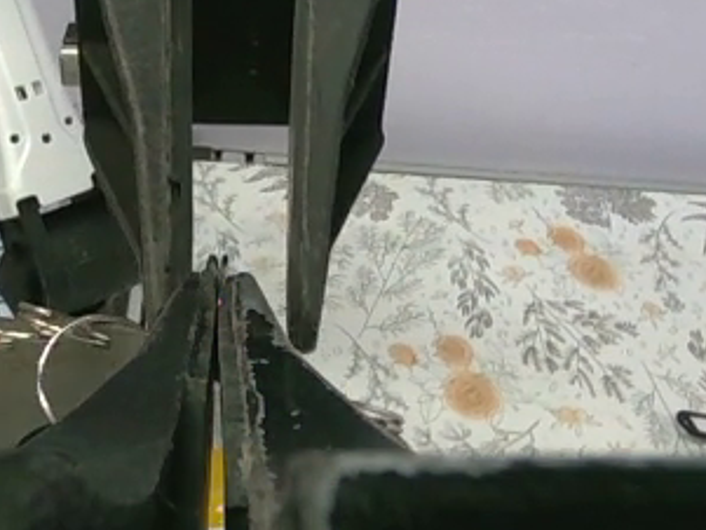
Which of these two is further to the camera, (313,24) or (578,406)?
(578,406)

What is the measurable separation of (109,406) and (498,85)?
32.05 inches

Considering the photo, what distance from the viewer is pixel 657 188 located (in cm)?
88.2

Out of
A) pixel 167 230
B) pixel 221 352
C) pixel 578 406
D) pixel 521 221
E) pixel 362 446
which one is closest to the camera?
pixel 362 446

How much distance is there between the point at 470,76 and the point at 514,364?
29.5 centimetres

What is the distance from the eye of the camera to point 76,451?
0.251 ft

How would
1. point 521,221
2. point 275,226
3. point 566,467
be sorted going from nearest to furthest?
point 566,467
point 275,226
point 521,221

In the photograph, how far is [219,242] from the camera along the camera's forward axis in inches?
29.13

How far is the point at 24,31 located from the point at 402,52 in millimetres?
411

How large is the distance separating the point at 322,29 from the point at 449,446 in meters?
0.496

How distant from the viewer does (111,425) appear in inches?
3.36

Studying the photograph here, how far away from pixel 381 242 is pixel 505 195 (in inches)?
5.48

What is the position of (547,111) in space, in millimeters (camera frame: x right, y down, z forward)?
(182, -147, 892)

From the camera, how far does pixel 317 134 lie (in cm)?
16.9

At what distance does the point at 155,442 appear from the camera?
0.265 ft

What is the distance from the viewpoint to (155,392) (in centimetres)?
9.4

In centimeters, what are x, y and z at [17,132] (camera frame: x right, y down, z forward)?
(-19.0, -7.5, 49.8)

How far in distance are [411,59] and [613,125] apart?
21.4 centimetres

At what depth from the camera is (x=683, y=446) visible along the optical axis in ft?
2.188

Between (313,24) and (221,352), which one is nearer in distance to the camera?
(221,352)

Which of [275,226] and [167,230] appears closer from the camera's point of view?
[167,230]

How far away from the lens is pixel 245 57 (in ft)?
0.699

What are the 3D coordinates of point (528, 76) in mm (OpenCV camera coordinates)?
(160, -176, 864)
